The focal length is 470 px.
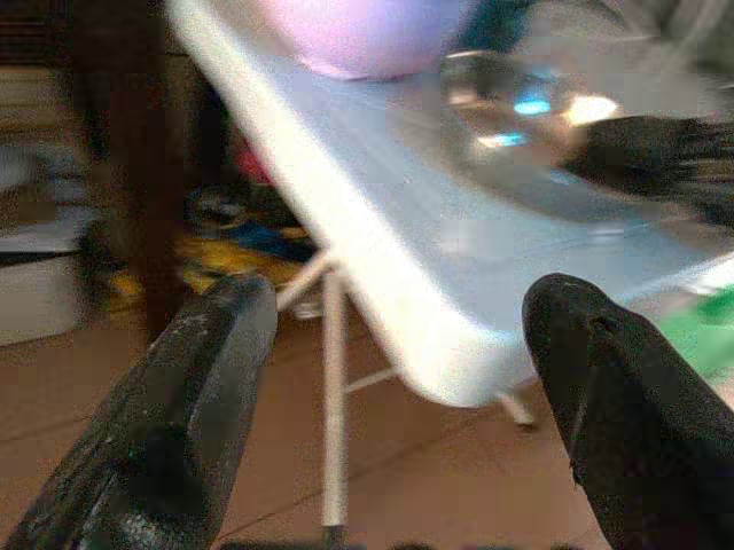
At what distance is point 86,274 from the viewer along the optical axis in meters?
0.823

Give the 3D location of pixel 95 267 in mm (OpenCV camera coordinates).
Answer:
(-497, -16, 841)

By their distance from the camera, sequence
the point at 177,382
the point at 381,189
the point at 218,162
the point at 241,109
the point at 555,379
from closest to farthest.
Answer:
the point at 177,382, the point at 555,379, the point at 381,189, the point at 241,109, the point at 218,162

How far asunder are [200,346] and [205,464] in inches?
0.65

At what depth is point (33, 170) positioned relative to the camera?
79.6 centimetres

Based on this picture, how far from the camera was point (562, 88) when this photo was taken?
0.954ft

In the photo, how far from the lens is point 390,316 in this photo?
204 mm

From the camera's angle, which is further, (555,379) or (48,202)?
(48,202)

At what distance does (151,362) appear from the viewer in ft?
0.219

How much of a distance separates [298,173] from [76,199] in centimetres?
71.2

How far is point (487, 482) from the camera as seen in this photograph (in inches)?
33.38

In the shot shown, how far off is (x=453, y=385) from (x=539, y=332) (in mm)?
95

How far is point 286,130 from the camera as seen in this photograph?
258mm

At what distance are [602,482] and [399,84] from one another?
0.277m

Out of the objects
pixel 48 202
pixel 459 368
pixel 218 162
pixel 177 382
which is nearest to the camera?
pixel 177 382

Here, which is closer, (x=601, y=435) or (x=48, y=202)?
(x=601, y=435)

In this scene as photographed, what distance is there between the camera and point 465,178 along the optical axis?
0.239 metres

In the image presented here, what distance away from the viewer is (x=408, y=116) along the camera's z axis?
27.1cm

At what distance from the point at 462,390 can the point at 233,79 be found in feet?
0.833

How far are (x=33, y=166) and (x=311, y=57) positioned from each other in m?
0.754

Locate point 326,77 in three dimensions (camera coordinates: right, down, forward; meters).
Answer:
(-0.027, -0.123, 0.287)

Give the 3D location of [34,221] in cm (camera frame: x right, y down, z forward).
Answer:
(-54.5, -8.9, 75.4)

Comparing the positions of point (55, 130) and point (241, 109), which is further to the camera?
point (55, 130)
